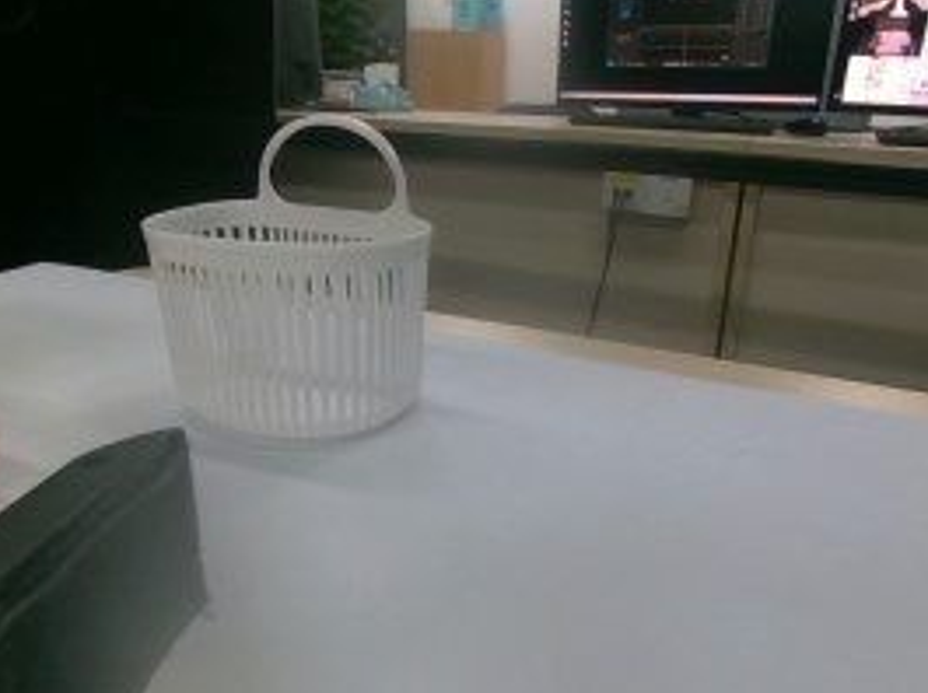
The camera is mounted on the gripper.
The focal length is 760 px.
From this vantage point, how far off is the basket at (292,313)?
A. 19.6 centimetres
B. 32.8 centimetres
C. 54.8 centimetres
B
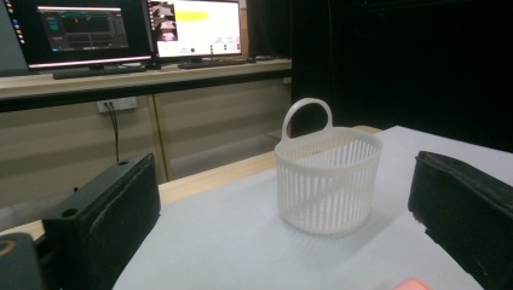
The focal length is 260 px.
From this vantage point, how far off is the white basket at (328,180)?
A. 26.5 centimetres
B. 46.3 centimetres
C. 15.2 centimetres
A
